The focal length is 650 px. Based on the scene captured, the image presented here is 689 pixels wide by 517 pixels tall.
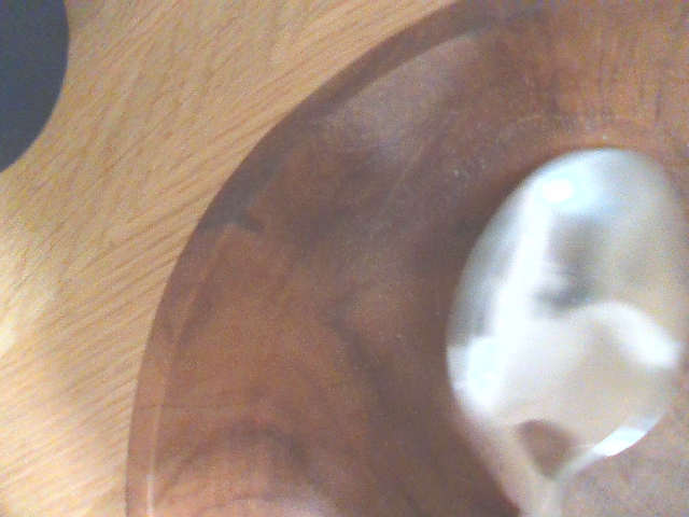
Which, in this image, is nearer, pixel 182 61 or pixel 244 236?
pixel 244 236

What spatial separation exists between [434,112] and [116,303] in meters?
0.100

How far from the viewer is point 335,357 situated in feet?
0.484

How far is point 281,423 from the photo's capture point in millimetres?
143

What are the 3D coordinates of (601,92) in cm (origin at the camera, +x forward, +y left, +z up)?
(14.2, -5.5, 3.5)

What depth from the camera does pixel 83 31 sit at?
18.5cm

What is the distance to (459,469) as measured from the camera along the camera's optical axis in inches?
5.94

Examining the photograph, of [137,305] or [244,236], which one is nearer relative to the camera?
[244,236]

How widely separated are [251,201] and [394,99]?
0.036 meters

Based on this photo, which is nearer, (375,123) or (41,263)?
(375,123)

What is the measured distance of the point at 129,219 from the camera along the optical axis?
0.178 meters

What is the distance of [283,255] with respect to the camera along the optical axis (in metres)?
0.134

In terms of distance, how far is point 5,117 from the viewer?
0.176 meters

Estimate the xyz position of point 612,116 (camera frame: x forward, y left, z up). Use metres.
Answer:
(0.145, -0.059, 0.030)

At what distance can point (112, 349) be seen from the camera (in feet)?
0.580

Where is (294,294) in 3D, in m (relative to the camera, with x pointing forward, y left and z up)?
(0.139, 0.011, -0.009)

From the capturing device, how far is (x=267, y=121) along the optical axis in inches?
6.72

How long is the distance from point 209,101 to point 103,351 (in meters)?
0.073

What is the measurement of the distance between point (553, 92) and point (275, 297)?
0.074m

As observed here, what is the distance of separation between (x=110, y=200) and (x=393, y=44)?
0.309 ft

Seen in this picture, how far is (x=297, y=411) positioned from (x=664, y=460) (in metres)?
0.081
